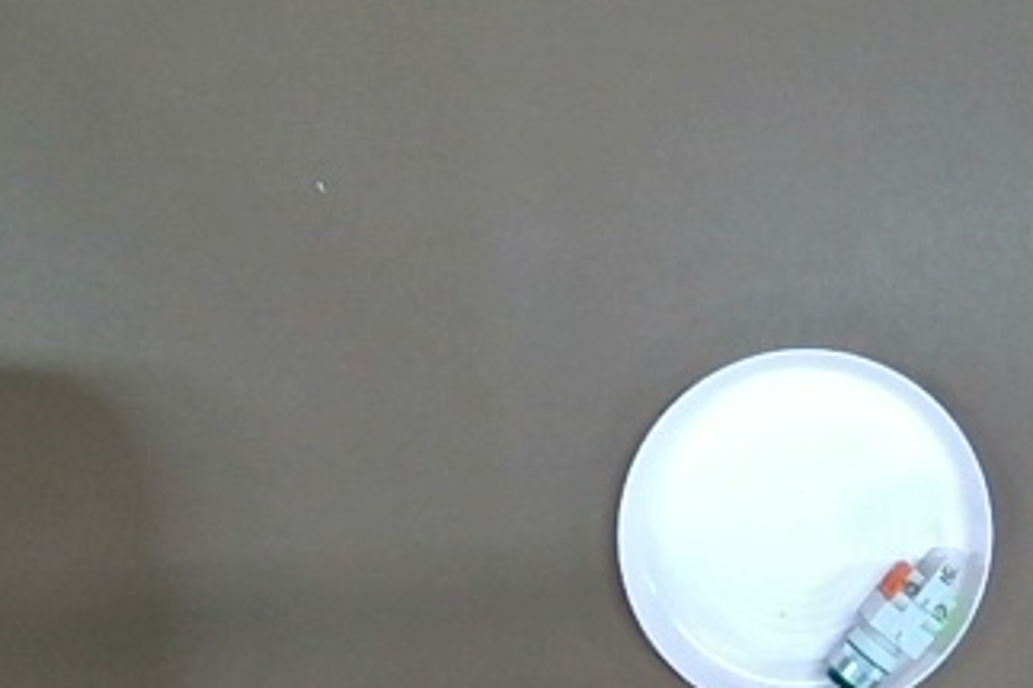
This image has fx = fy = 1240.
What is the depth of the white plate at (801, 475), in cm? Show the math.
Actual size ≈ 18.6 cm
Edges: (618, 534), (993, 534)
Size in pixels = 993 − 618 = 375 px
Depth = focal length × actual size / size in pixels = 1240 × 18.6 / 375 = 61.5 cm
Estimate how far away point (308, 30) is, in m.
0.61
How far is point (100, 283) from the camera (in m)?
0.63
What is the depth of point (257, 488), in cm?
63.4
